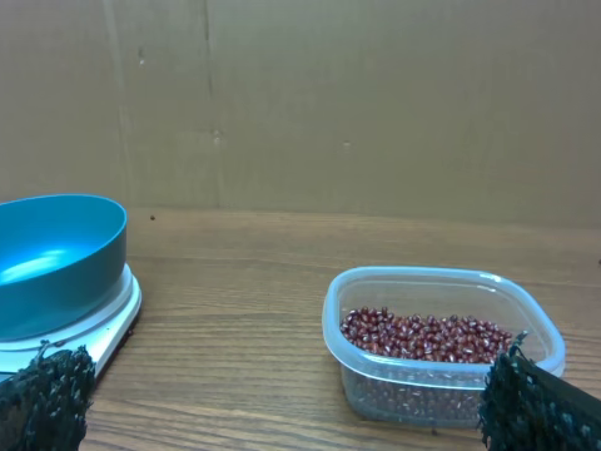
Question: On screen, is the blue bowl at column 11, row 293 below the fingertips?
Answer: no

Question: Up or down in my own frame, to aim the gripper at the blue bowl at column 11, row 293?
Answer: down

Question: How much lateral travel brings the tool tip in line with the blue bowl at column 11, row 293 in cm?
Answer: left 19.7 centimetres

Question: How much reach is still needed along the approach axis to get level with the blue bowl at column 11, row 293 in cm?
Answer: 16.2 centimetres

